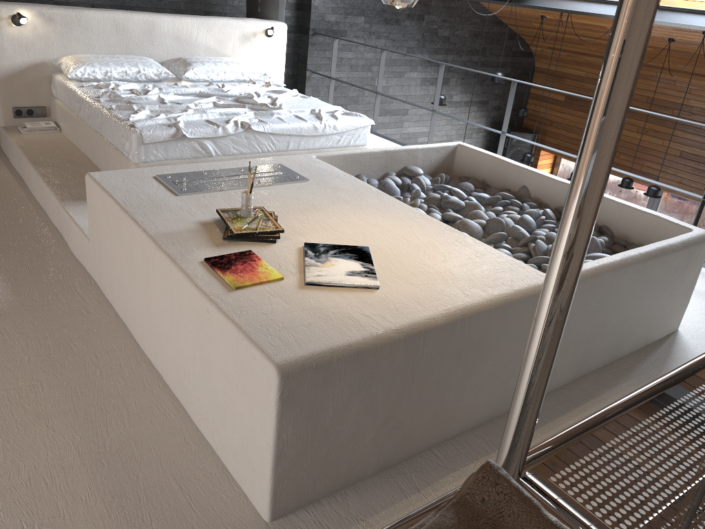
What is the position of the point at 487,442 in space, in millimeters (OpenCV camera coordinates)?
(519, 692, 2356)

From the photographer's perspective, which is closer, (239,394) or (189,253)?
(239,394)

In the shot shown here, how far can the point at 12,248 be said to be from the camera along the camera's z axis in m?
3.41

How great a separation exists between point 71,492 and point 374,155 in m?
2.67

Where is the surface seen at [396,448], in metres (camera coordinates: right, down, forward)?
(0.15, 0.65, 2.15)

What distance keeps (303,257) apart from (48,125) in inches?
137

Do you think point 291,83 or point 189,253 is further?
point 291,83

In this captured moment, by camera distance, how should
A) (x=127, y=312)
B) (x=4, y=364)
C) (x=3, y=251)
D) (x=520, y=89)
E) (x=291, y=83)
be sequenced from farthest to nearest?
(x=520, y=89) → (x=291, y=83) → (x=3, y=251) → (x=127, y=312) → (x=4, y=364)

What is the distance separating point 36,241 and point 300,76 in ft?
16.9

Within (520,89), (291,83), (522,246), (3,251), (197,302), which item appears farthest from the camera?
(520,89)

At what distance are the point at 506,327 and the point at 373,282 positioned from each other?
0.54 metres

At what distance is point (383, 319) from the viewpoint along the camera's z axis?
197 centimetres

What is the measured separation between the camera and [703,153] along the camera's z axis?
337 inches

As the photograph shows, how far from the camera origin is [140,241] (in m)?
2.43

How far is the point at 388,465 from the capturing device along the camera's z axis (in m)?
2.17

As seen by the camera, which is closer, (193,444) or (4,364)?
(193,444)

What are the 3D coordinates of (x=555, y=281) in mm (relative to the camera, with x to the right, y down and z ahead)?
(144, 13, 433)

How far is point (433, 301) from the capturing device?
83.2 inches

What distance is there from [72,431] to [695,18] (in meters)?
6.91

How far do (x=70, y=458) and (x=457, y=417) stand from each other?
54.1 inches

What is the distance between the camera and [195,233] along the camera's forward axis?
2423 mm

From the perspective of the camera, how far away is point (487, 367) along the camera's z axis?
230 centimetres

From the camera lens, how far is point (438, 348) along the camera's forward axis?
2056 mm
